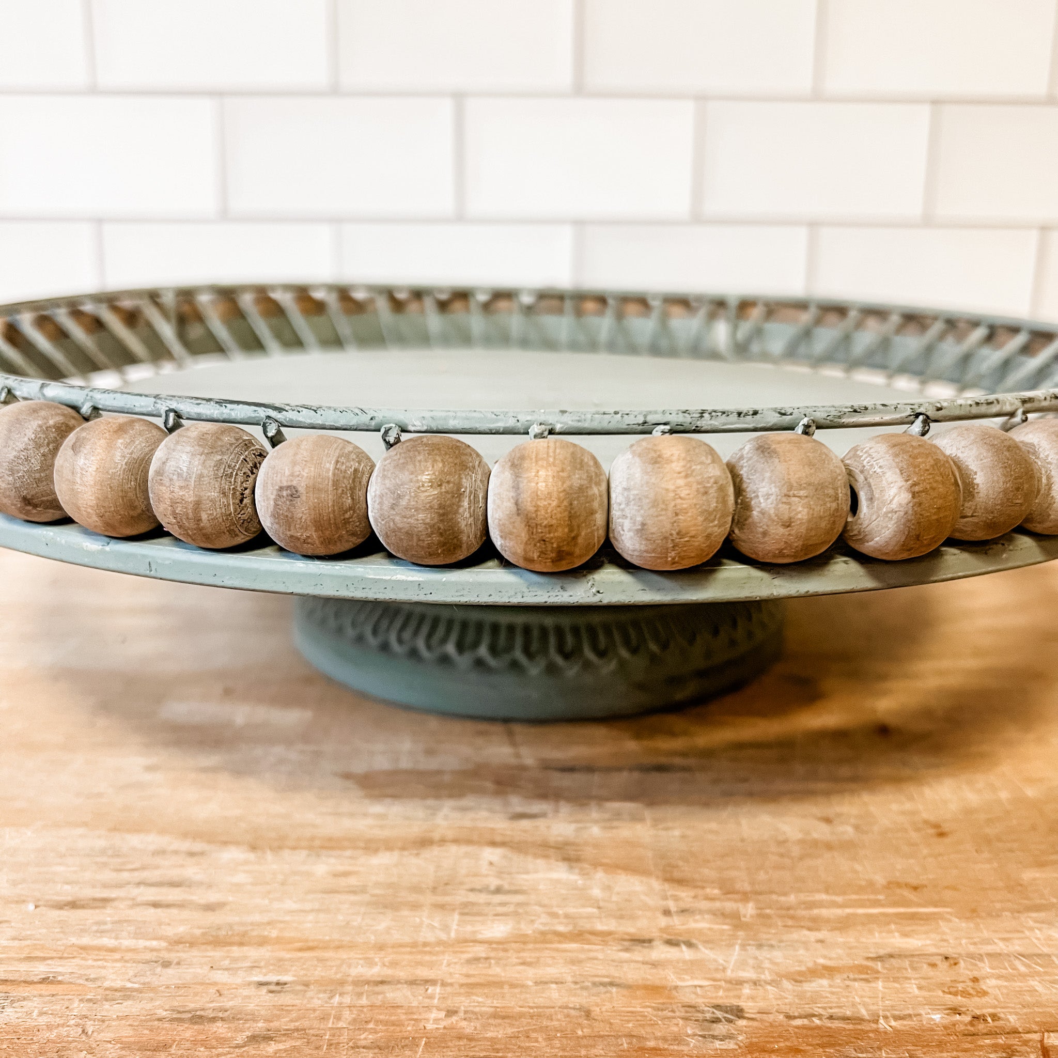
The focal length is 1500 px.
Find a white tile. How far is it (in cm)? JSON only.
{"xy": [215, 253], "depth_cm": 97.8}
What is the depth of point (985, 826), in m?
0.51
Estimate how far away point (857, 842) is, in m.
0.50
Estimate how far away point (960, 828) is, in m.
0.51
